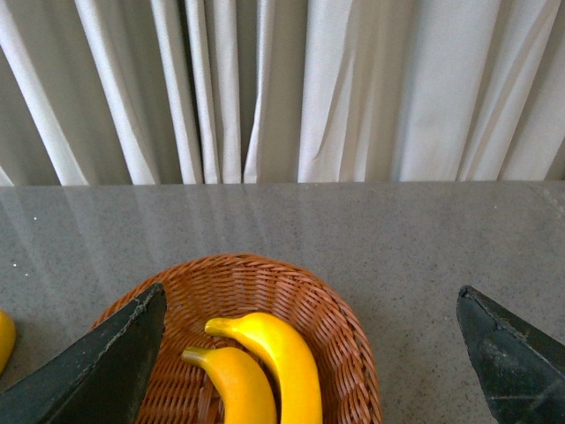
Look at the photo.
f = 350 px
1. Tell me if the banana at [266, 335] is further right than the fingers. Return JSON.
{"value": false}
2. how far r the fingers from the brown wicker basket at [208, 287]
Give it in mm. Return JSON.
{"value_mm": 287}
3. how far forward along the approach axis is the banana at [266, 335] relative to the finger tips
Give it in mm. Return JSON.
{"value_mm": 138}
